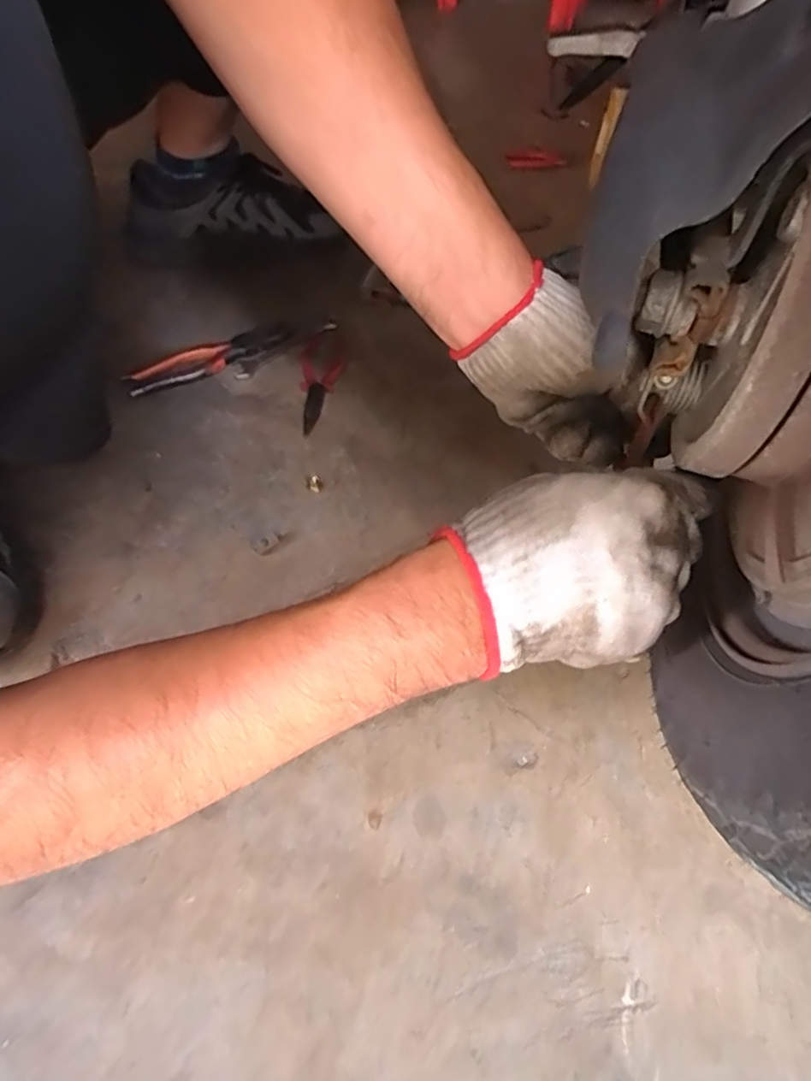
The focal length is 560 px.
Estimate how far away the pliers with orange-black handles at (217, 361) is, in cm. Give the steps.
Endpoints: (126, 387), (297, 330)
Real size ≈ 19.6 cm
Size in pixels = √((297 − 126)² + (387 − 330)²) = 180 px
Depth = focal length × real size / size in pixels = 560 × 19.6 / 180 = 61.0 cm
